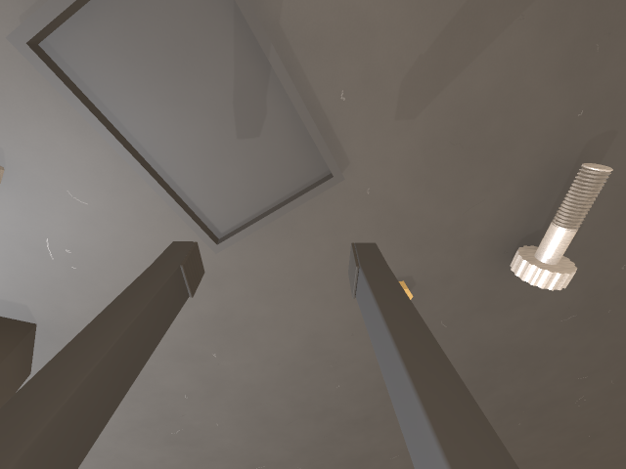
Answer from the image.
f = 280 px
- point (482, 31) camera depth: 15 centimetres.
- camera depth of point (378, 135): 18 centimetres.
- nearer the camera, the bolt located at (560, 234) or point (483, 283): The bolt located at (560, 234).
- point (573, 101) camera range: 18 centimetres.
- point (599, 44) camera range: 16 centimetres.
